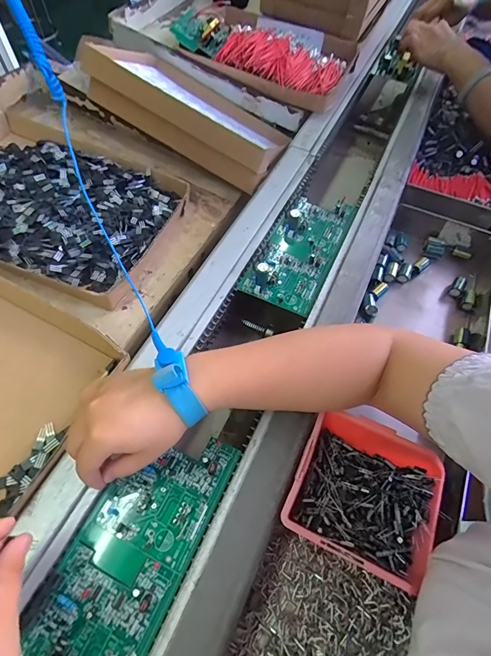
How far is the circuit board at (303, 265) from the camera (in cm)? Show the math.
Endpoints: (340, 202), (288, 311)
Real span ≈ 16.2 cm
Apparent span = √((340 - 288)² + (311 - 202)²) = 121 px
Focal length ≈ 360 px
Depth = focal length × real span / apparent span = 360 × 16.2 / 121 = 48.2 cm
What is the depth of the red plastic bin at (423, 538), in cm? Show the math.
Endpoints: (294, 474), (436, 533)
Real span ≈ 14.3 cm
Apparent span = √((436 - 294)² + (533 - 474)²) = 154 px
Depth = focal length × real span / apparent span = 360 × 14.3 / 154 = 33.4 cm
